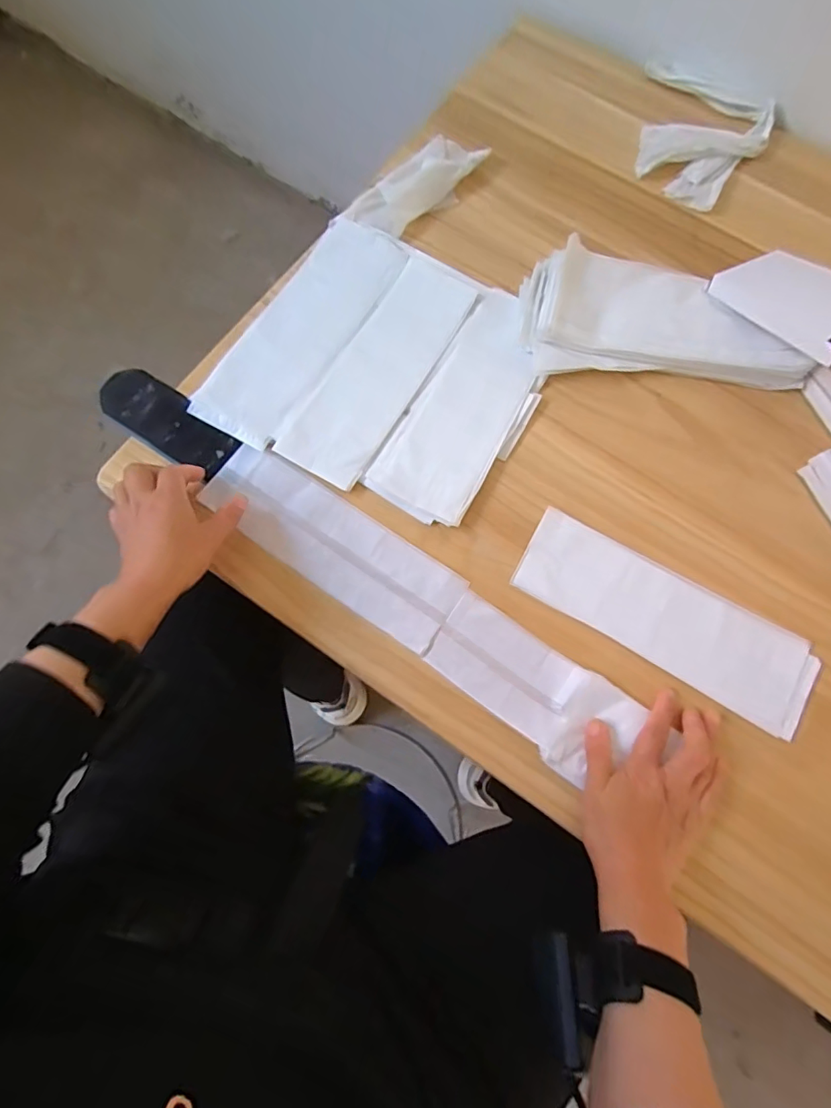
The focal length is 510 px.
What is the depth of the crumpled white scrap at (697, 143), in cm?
57.9
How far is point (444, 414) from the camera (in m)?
0.48
